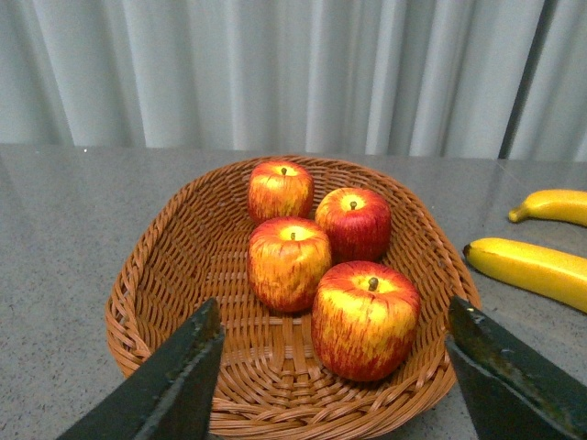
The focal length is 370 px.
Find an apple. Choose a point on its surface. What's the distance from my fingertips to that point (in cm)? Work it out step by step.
Where the fingertips would meet: pixel (330, 291), depth ≈ 10.2 cm
Apple: pixel (365, 309), depth ≈ 20.3 cm
Forward = object depth − fingertip depth = 20.3 − 10.2 = 10.1 cm
Right of the fingertips ≈ 3.0 cm
Down from the fingertips ≈ 2.8 cm
Distance = √(forward² + right² + down²) = √(10.1² + 3.0² + 2.8²) = 10.9 cm
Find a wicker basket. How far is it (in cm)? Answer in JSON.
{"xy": [276, 393], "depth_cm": 22.9}
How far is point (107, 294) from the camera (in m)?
0.325
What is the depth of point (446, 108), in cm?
63.5
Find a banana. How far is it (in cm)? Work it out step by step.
Location: (553, 274)
Edges: (522, 288), (537, 246)
Size in the image = √((537 − 522)² + (288 − 246)²) = 45 px
True size ≈ 4.2 cm
Distance from the camera = focal length × true size ÷ size in the image = 370 × 4.2 ÷ 45 = 34.5 cm
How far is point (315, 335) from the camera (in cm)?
22.9
